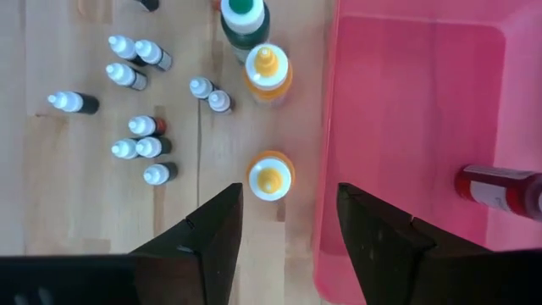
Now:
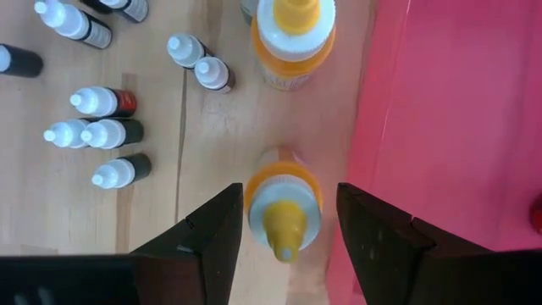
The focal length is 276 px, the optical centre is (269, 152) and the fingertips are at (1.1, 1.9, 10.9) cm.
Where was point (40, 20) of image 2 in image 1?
[107, 76]
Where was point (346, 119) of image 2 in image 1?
[314, 126]
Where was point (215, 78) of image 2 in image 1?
[222, 104]
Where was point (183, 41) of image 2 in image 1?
[200, 82]
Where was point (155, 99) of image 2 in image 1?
[178, 122]
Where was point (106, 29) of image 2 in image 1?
[144, 77]
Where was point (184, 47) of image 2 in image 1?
[201, 86]
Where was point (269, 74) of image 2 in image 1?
[257, 99]
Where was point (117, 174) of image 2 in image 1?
[159, 173]
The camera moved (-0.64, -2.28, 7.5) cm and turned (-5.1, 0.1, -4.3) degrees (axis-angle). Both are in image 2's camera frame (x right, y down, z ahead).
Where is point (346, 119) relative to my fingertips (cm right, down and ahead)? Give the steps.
Match in image 1: (314, 126)
Lens distortion: small
Corrected for the turn = (314, 126) rotated by (5.1, -0.1, 4.3) degrees = (317, 104)
Disparity in x = 317 − 346 = -29 px
Pixels from centre = 317 − 269 = 48 px
Depth = (focal length × move right − pixels from centre × move ahead) / disparity = (276 × (-0.64) − 48 × 7.5) / (-29) = (-176.64 − 360) / (-29) = -536.64 / (-29) = 18.5 cm
Right of the camera = (x − centre x) × depth / focal length = (346 − 269) × 18.5 / 276 = 5.2 cm
Down from the camera = (y − centre y) × depth / focal length = (119 − 152) × 18.5 / 276 = -2.2 cm
From the fingertips = (right, down, depth) − fingertips = (5.2, -2.2, 18.5) − (1.1, 1.9, 10.9) = (4.1, -4.1, 7.6) cm
Would closing now pinch that exact spot? no
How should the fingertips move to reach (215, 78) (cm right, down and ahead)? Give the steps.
Match in image 1: (222, 104)
Lens distortion: small
Corrected for the turn = (222, 104) rotated by (5.1, -0.1, 4.3) degrees = (225, 75)
Disparity in x = 225 − 215 = 10 px
Pixels from centre = 225 − 269 = -44 px
Depth = (focal length × move right − pixels from centre × move ahead) / disparity = (276 × (-0.64) − (-44) × 7.5) / 10 = (-176.64 − (-330)) / 10 = 153.36 / 10 = 15.3 cm
Right of the camera = (x − centre x) × depth / focal length = (215 − 269) × 15.3 / 276 = -3.0 cm
Down from the camera = (y − centre y) × depth / focal length = (78 − 152) × 15.3 / 276 = -4.1 cm
From the fingertips = (right, down, depth) − fingertips = (-3.0, -4.1, 15.3) − (1.1, 1.9, 10.9) = (-4.1, -6.0, 4.4) cm
Would closing now pinch that exact spot? no
